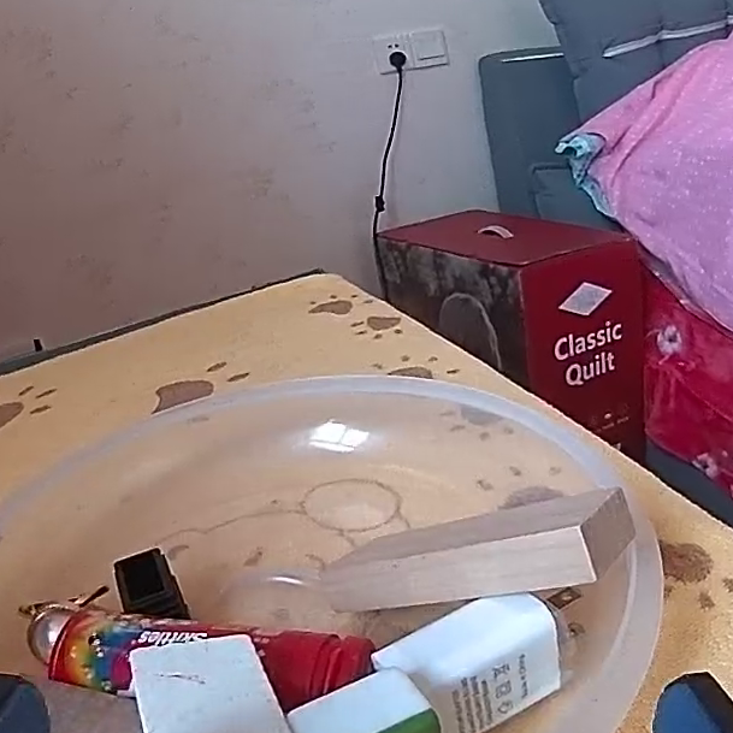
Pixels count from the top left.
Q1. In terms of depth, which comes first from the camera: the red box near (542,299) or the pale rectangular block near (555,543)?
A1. The pale rectangular block.

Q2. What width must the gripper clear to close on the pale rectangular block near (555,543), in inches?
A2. Around 0.8 in, I'd say.

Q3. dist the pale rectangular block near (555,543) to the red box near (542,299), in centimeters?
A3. About 109.2 cm apart.

